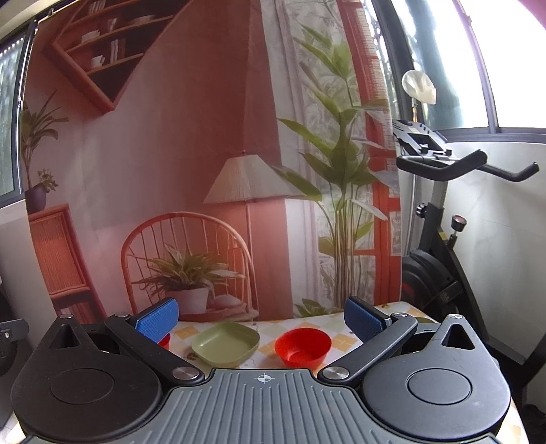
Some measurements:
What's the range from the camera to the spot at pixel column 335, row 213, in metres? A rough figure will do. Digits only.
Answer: 0.75
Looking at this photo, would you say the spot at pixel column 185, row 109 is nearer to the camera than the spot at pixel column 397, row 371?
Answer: no
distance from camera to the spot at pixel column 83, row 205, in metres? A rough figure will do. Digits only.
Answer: 0.64
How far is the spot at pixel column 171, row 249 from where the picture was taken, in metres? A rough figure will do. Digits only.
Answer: 0.73
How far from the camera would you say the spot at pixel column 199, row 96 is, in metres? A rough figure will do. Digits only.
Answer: 0.62
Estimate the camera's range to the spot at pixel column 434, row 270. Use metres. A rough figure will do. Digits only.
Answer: 0.72
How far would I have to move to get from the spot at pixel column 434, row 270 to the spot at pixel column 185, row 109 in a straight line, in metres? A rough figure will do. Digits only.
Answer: 0.93
